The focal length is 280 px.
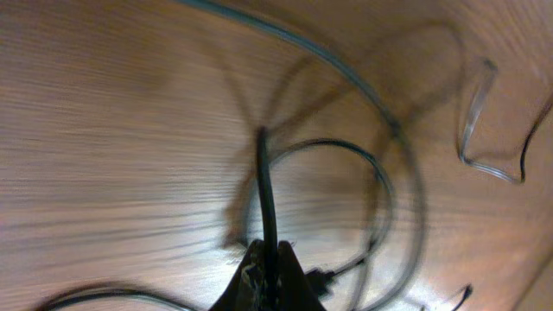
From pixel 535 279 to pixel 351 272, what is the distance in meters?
0.761

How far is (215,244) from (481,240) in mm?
387

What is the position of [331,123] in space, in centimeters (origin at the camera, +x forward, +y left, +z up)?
(16.0, -3.1, 1.8)

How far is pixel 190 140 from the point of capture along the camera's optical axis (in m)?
0.124

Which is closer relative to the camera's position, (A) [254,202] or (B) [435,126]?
(A) [254,202]

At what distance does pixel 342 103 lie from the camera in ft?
0.521

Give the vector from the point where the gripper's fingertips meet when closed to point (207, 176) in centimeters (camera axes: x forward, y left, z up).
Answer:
(4.0, 3.3, 2.4)

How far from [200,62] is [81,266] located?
10.3 cm

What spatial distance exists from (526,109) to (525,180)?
137mm

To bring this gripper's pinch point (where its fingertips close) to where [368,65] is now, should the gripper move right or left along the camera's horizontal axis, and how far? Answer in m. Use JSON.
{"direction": "right", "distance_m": 0.052}

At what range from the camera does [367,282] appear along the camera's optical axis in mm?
261

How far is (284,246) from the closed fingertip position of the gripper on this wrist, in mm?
11

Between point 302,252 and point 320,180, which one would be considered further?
point 302,252

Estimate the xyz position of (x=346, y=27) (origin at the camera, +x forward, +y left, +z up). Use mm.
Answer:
(140, -35, 65)

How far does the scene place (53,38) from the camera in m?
0.089

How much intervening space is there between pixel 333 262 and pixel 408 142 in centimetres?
10.7

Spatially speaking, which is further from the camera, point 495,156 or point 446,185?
point 495,156

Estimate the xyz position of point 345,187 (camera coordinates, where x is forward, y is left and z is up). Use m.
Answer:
(0.189, -0.046, -0.021)

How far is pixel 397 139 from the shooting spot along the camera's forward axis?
19.6cm

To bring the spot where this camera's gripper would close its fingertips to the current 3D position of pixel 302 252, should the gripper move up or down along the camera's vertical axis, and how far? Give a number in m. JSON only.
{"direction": "down", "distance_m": 0.033}

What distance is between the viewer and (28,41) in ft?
0.284

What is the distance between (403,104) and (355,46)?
0.061 metres

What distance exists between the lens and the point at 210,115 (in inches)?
4.89

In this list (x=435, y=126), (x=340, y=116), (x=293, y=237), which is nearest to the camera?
(x=340, y=116)

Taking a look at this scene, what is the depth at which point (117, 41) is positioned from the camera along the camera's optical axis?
0.318 ft

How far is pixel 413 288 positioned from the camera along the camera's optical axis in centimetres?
32.4

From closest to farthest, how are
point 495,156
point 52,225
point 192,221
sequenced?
point 52,225 → point 192,221 → point 495,156
